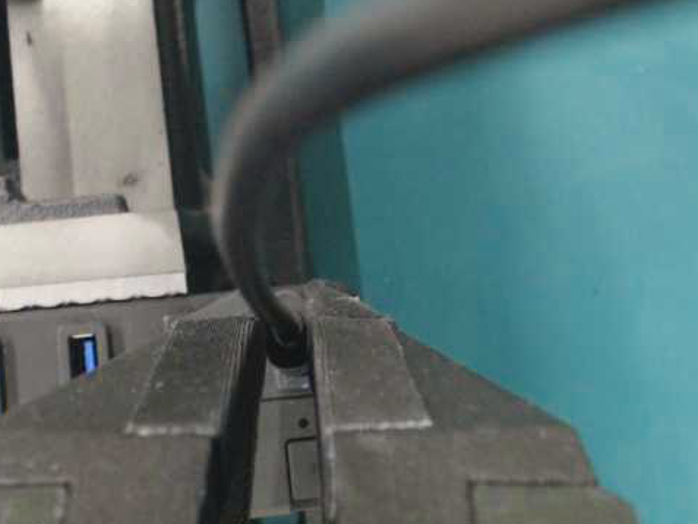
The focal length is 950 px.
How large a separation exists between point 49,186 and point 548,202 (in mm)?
131

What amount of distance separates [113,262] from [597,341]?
0.135 meters

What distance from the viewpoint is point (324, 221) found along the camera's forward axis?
250 mm

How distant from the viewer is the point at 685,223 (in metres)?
0.266

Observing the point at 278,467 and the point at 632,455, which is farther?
the point at 632,455

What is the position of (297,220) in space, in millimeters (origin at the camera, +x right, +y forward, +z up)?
(-13, 236, 10)

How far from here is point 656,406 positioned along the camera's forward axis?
25.6 centimetres

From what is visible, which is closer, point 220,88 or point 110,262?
point 110,262

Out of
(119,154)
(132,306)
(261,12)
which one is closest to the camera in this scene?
(132,306)

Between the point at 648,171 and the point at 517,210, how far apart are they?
1.55 inches

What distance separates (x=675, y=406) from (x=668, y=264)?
3.8 cm

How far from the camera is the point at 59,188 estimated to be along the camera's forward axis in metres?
0.211

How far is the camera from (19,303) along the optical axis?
18.1 centimetres

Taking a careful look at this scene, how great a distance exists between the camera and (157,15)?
224 mm

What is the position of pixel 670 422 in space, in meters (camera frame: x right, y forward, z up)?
(0.086, 0.256, -0.043)

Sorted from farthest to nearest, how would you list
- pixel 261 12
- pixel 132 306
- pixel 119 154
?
1. pixel 261 12
2. pixel 119 154
3. pixel 132 306

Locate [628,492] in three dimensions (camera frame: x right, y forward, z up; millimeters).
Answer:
(73, 251, -60)

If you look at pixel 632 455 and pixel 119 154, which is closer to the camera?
pixel 119 154

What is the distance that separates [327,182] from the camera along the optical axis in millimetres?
252

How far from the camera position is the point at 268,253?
23.4 cm

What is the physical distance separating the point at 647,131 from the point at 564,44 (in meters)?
0.033

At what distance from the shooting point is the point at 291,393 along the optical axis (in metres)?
0.191

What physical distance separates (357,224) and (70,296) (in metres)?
0.090
